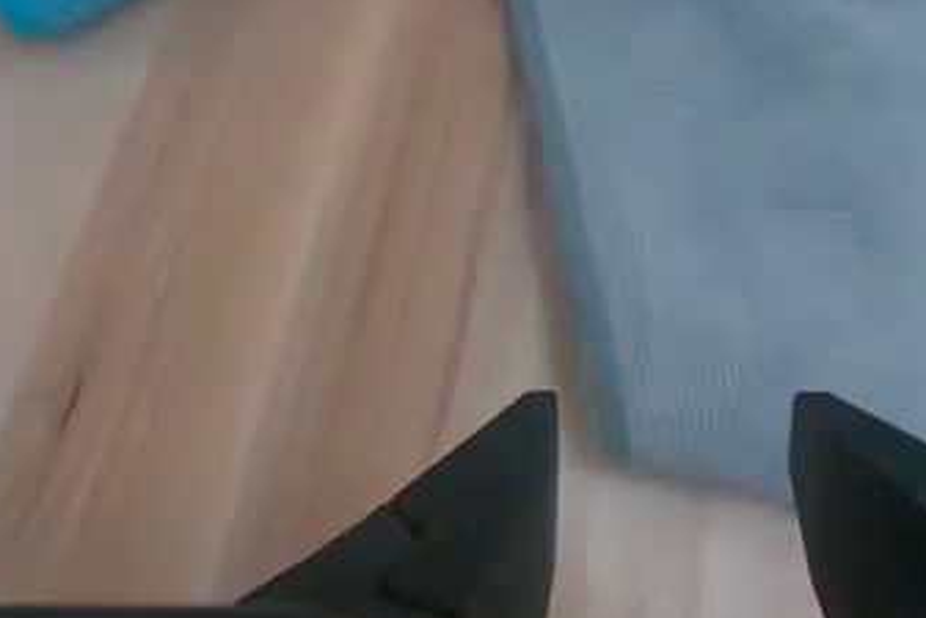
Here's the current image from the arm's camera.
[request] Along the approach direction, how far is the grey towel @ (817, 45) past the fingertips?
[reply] Around 109 mm to go.
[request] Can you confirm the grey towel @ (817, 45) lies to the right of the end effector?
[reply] Yes
